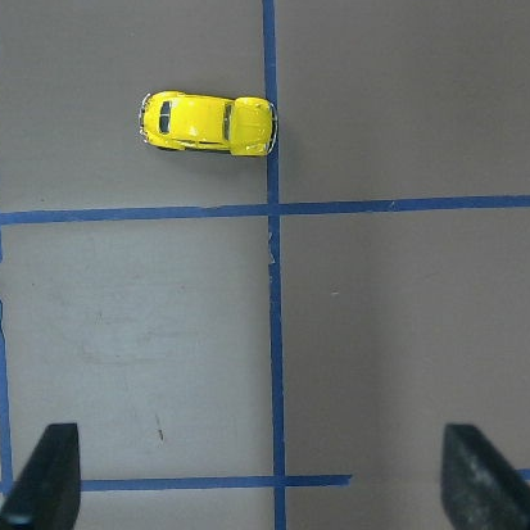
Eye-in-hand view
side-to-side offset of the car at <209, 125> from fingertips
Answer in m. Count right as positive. -0.013
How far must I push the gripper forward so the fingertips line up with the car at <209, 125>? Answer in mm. 317
